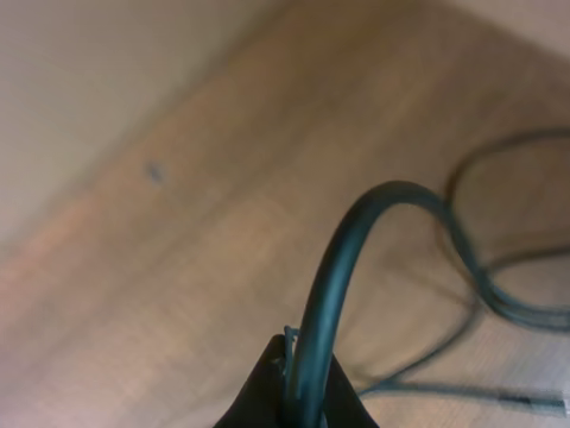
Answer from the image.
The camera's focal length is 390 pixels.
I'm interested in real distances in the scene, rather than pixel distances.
Distance from point (405, 328) to point (108, 375)? Roughly is fine.
24 cm
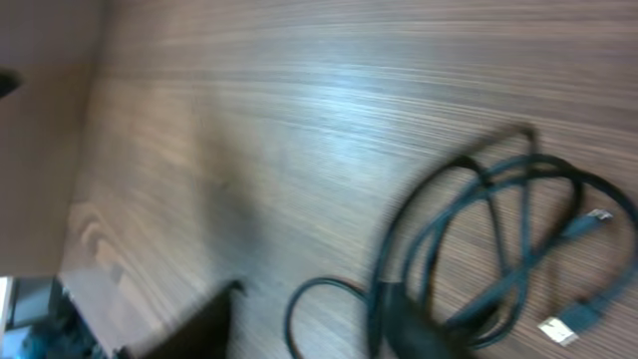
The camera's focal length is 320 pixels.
Distance from point (88, 249) to point (301, 129)? Roughly is fine.
63 cm
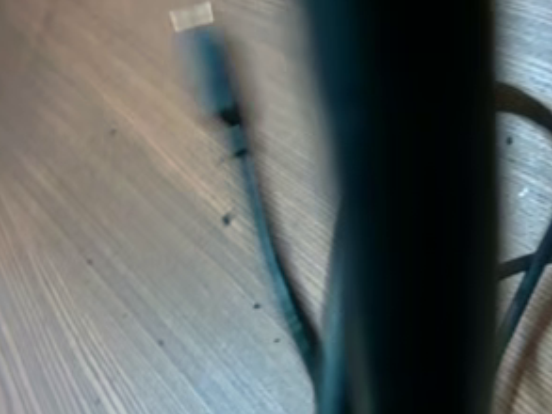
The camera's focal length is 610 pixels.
Distance from point (115, 262) to point (253, 106)? Roughly is fine.
15 cm
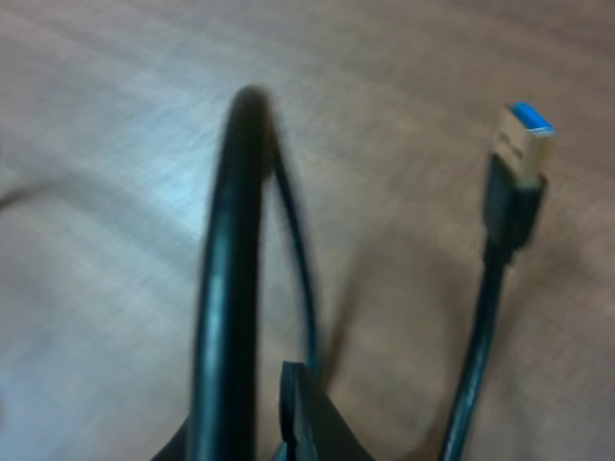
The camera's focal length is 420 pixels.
Distance from point (264, 311) to point (525, 402)? Roughly is fine.
8 cm
